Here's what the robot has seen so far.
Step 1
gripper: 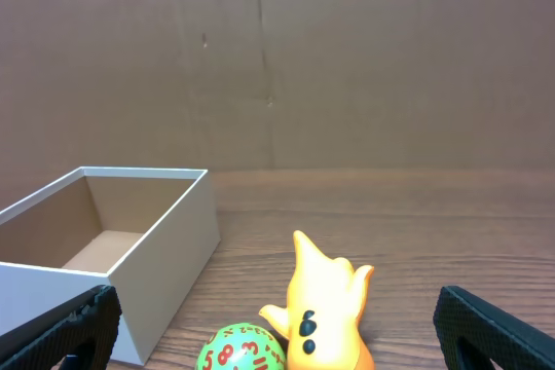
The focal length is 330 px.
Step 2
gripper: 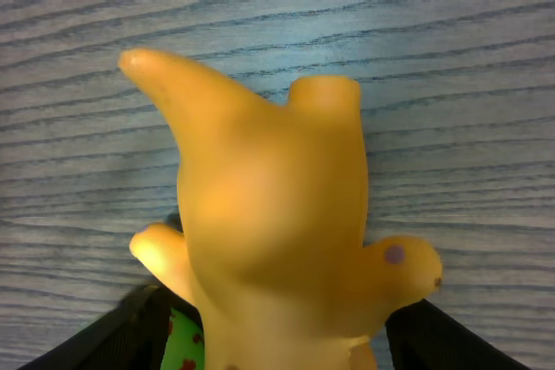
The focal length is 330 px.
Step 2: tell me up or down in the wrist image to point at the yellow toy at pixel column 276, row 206 up
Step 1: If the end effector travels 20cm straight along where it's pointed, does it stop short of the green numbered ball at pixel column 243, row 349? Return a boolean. false
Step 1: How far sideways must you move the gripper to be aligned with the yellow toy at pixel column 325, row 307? 4.0cm to the right
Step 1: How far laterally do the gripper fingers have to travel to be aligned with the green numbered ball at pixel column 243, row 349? 2.0cm to the left
